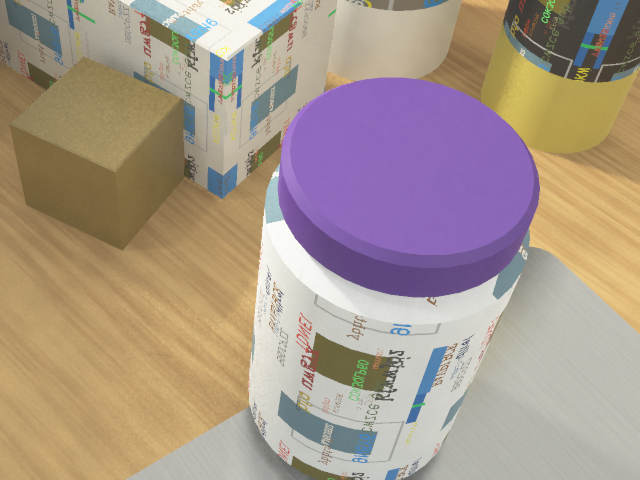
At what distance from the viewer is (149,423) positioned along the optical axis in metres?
0.294

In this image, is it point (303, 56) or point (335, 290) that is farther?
point (303, 56)

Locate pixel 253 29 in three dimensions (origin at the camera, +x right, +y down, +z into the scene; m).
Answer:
(-0.023, -0.072, 0.315)

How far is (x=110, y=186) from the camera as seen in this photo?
311mm

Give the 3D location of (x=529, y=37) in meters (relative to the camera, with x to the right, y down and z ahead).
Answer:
(0.083, -0.080, 0.363)

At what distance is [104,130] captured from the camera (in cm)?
31.5

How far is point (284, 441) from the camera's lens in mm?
275

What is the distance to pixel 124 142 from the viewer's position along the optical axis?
1.024ft

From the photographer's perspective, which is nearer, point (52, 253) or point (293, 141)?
point (293, 141)

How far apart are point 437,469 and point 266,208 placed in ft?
0.379

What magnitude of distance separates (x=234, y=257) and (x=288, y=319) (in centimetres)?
11.1

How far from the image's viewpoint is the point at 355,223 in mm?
204

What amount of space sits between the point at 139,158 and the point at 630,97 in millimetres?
235

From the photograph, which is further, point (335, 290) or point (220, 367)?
point (220, 367)

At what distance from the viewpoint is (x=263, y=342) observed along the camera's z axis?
256mm

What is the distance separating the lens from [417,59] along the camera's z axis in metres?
0.406

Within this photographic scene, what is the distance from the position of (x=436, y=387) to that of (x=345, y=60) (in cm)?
20.2
